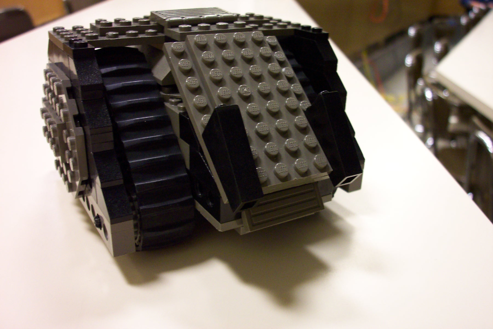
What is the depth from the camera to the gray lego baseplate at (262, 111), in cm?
17.1
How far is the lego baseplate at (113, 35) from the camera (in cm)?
20.0
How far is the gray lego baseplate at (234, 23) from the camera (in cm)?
21.8
